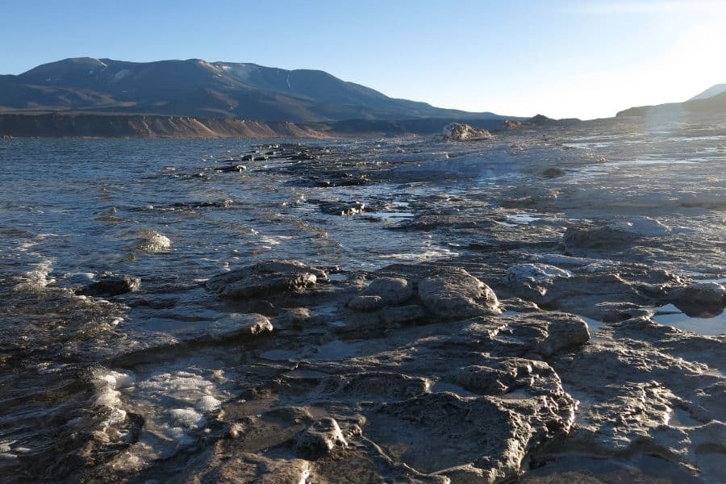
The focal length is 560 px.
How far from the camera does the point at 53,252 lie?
8961mm

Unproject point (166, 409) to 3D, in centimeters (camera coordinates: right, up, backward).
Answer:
(-135, -115, -384)

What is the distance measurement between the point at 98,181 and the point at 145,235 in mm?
14255

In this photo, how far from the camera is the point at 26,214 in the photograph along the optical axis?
13.2 m

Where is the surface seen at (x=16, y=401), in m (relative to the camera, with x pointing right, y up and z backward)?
(-2.46, -1.13, -3.96)

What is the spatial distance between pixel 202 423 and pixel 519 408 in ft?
6.69

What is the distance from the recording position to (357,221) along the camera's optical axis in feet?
38.8

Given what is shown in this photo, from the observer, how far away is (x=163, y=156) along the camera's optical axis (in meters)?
44.1

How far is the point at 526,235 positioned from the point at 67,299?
6944 mm

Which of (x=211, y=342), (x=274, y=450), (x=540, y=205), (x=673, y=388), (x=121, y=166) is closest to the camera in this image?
(x=274, y=450)

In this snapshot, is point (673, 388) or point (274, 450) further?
point (673, 388)

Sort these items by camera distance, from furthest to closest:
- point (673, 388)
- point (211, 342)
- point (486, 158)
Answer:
1. point (486, 158)
2. point (211, 342)
3. point (673, 388)

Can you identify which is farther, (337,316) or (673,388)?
(337,316)

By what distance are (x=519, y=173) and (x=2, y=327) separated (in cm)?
1763

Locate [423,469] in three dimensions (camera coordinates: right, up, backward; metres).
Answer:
(0.32, -1.23, -3.00)

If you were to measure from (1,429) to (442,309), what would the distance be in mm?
3682

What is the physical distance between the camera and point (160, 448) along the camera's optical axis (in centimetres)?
334

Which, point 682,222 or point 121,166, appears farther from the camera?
point 121,166

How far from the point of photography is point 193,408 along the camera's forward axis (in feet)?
12.6

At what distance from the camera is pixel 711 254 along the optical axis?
24.7 ft

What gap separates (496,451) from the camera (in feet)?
10.2

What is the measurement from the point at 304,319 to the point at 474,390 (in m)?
2.18

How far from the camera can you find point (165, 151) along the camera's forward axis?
55219 millimetres
